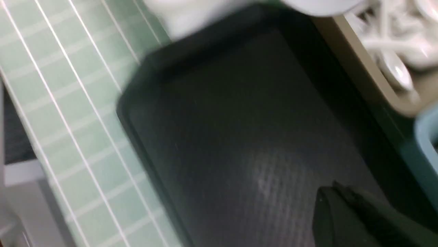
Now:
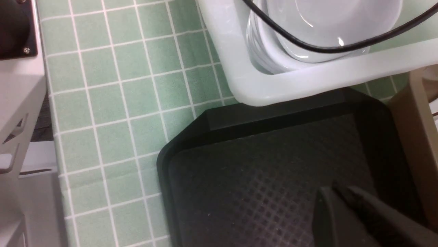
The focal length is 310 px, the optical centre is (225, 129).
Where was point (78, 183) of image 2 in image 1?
[52, 151]
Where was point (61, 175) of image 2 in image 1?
[35, 149]
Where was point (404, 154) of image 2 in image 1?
[331, 49]
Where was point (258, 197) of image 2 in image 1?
[216, 119]
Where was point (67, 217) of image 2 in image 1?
[51, 184]
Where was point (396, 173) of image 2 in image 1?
[328, 67]
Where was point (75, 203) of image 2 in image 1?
[54, 169]
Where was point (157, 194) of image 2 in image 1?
[126, 142]
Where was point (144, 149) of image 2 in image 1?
[103, 106]
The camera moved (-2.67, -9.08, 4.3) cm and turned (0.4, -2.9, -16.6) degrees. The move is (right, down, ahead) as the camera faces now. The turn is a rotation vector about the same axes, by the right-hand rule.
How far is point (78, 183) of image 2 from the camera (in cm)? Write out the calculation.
Same point in image 1: (52, 151)
Lens distortion: small
With the camera's turn undone = (52, 151) rotated by (-0.4, 2.9, 16.6) degrees = (72, 106)
Disparity in y = 106 - 183 = -77 px
Pixels from centre = 106 - 129 = -23 px
Depth = (focal length * move down - pixels from centre * move ahead) / disparity = (310 * (-9.08) - (-23) * 4.3) / (-77) = (-2814.8 - (-98.9)) / (-77) = -2715.9 / (-77) = 35.3 cm
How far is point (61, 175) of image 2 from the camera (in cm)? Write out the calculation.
Same point in image 1: (35, 149)
Lens distortion: small
With the camera's turn undone = (35, 149) rotated by (-0.4, 2.9, 16.6) degrees = (58, 99)
Disparity in y = 99 - 175 = -76 px
Pixels from centre = 99 - 129 = -30 px
Depth = (focal length * move down - pixels from centre * move ahead) / disparity = (310 * (-9.08) - (-30) * 4.3) / (-76) = (-2814.8 - (-129)) / (-76) = -2685.8 / (-76) = 35.3 cm
